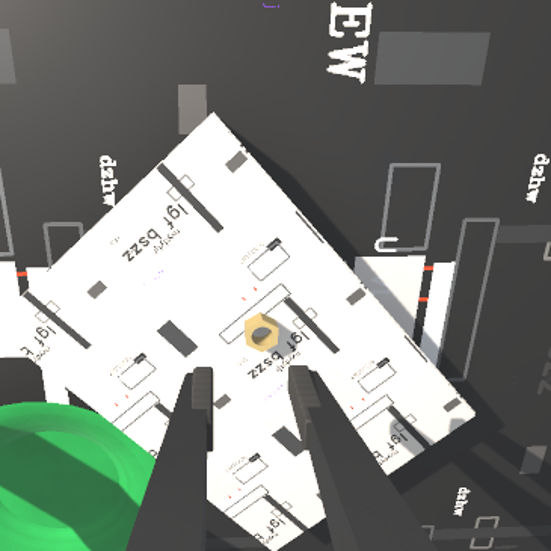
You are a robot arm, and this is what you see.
- alignment offset from the tool axis to the plate at (x=40, y=489): 13cm to the left, 16cm down
- tool tip to the book at (x=193, y=310) along axis: 7cm
- the nut at (x=261, y=340) separation from fingertips: 8cm
- lateral correction for the book at (x=193, y=310): 2cm to the left
